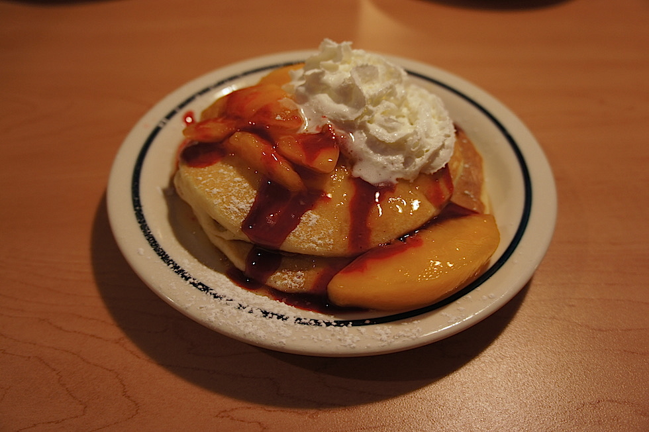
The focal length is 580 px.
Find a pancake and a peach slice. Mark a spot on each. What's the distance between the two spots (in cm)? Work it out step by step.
Pancake: at (325, 220), depth ≈ 28.1 cm
Peach slice: at (418, 266), depth ≈ 26.7 cm
Offset in the image plane ≈ 4.8 cm
Depth offset = 28.1 − 26.7 = 1.4 cm
Total distance = √(offset in the image plane² + depth offset²) = √(4.8² + 1.4²) = 5.0 cm
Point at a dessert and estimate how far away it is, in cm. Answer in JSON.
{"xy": [341, 185], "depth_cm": 28.6}
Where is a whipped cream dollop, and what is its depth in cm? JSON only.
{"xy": [374, 113], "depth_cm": 29.5}
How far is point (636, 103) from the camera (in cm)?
44.3
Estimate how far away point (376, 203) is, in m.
0.285
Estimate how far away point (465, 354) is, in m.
0.279
